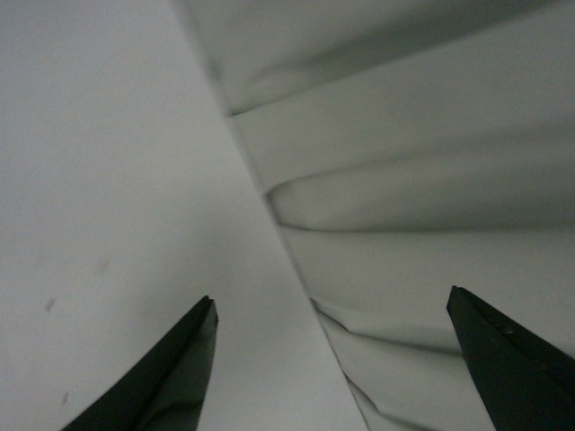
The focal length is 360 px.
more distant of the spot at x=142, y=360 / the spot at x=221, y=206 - The spot at x=221, y=206.
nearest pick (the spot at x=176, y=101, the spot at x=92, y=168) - The spot at x=92, y=168.
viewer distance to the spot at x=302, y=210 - 33 centimeters.
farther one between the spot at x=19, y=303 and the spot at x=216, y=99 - The spot at x=216, y=99.
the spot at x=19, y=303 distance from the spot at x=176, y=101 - 20 centimeters.
